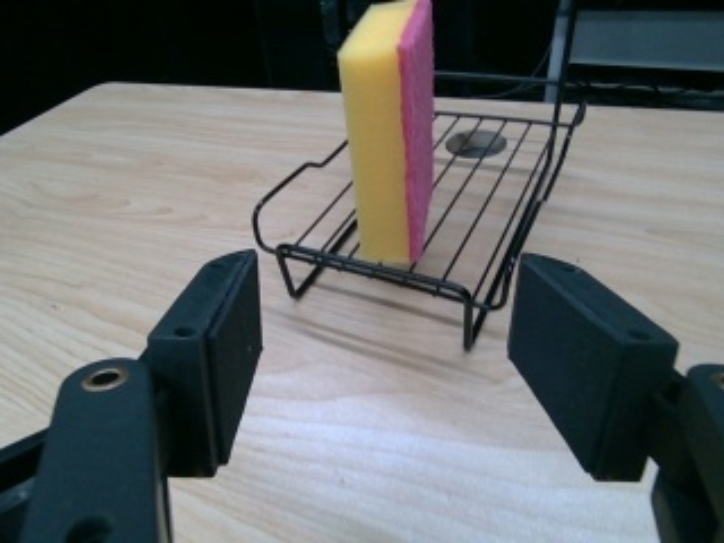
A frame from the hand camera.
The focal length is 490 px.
Query: How far off is point (643,256) from point (329,385), in millimetres?
Result: 196
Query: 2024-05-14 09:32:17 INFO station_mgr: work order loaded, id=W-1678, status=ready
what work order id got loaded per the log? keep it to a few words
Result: W-1678
Query: Check whether the distance from the camera to point (82,268) exceeds 700 mm. Answer yes or no.
Result: No
Query: Looking at this photo, what's the depth of the spot at (476,143), in millimetres?
Result: 414
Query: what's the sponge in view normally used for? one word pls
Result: Cleaning
Query: Which is at less depth: point (148,256) or point (385,179)?
Result: point (385,179)
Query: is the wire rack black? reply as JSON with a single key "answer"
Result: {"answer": "yes"}
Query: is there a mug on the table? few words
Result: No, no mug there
